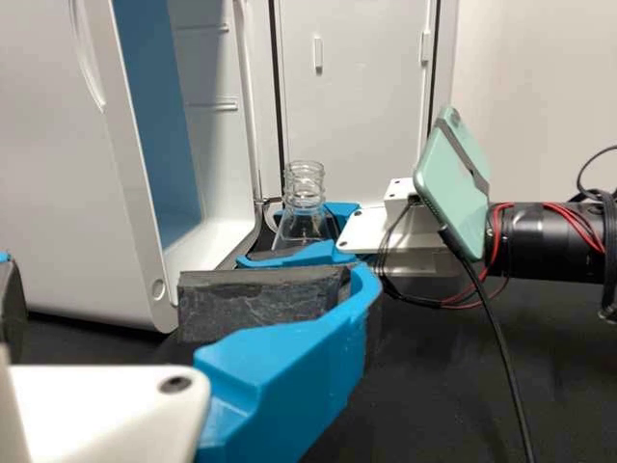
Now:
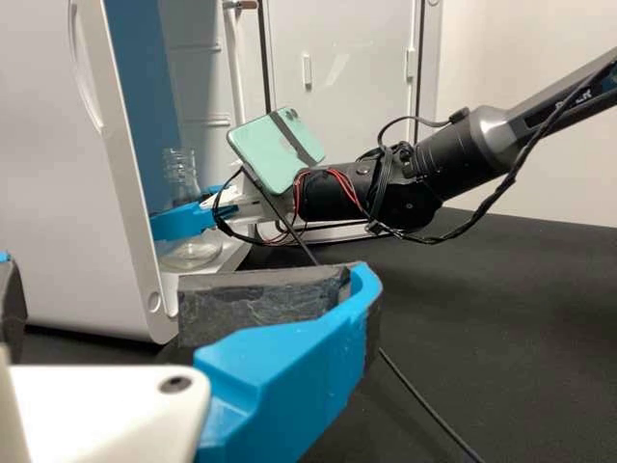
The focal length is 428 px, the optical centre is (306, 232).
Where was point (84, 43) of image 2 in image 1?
[85, 15]
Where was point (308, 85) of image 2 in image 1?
[318, 68]
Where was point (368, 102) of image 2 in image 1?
[381, 88]
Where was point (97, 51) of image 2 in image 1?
[99, 24]
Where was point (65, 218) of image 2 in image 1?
[65, 201]
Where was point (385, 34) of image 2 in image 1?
[399, 16]
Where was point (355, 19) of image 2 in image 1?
[369, 0]
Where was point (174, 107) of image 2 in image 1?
[179, 90]
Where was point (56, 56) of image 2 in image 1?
[56, 28]
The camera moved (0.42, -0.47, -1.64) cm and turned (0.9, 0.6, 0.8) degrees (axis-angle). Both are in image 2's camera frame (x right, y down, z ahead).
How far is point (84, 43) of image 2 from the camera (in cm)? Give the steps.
Same point in image 1: (85, 15)
Lens distortion: small
Without the rotation = (85, 15) rotated by (-0.9, -0.6, -0.8) degrees = (78, 25)
Parallax in y = 25 - 43 = -18 px
Pixels from centre = 25 - 232 = -207 px
Depth = (focal length · move down - pixels from centre · move ahead) / parallax = (428 · (-0.47) - (-207) · (-1.64)) / (-18) = (-201.16 - 339.48) / (-18) = -540.64 / (-18) = 30.0 cm
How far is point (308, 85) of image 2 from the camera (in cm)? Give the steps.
Same point in image 1: (318, 68)
Lens distortion: small
Without the rotation = (318, 68) rotated by (-0.9, -0.6, -0.8) degrees = (311, 76)
Parallax in y = 76 - 85 = -9 px, too small to triangulate
Depth ≈ 55.9 cm
